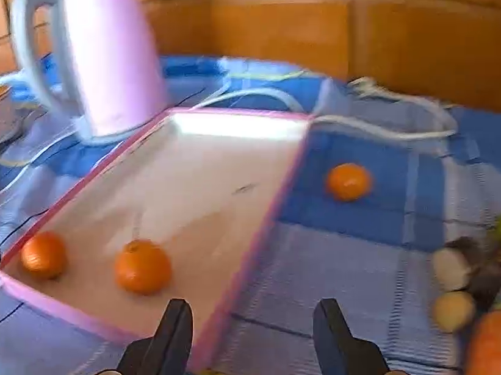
To drag the pink kettle away from the carrot, should I pull it rightward in the picture?
a. no
b. yes
a
If the robot visits the carrot first and then the pink kettle, which way does it travel between them, left or right?
a. left
b. right
a
Would a camera move just long enough to touch the pink kettle be too short to touch the carrot?
a. no
b. yes
a
Which half of the photo would you search to find the smaller orange at (349, 180), left or right?
a. right
b. left
a
To bring the camera into contact with one of the carrot or the smaller orange at (349, 180), which needs more travel?
a. the smaller orange
b. the carrot
a
